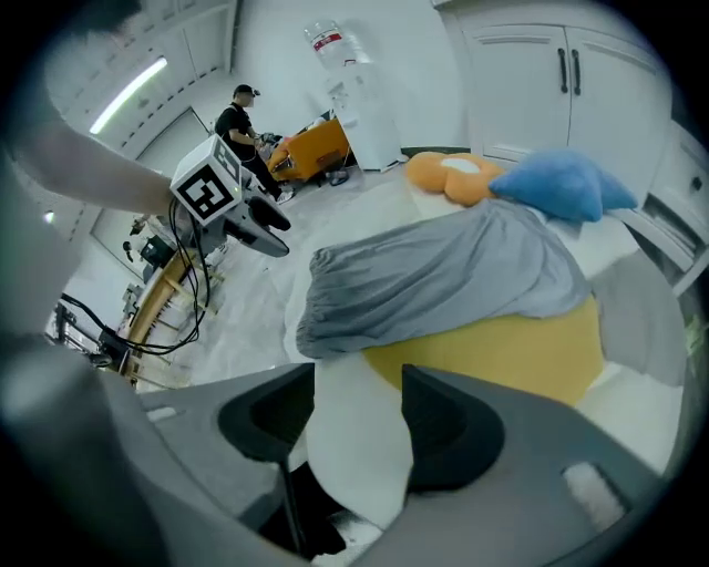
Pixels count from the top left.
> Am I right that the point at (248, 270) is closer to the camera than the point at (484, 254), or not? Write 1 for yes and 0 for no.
0
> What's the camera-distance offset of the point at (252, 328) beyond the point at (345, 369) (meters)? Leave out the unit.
0.496
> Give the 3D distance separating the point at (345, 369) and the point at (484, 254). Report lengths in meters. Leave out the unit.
0.245
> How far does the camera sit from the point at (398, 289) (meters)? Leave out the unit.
0.225
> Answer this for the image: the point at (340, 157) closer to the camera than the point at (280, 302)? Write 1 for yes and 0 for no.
0
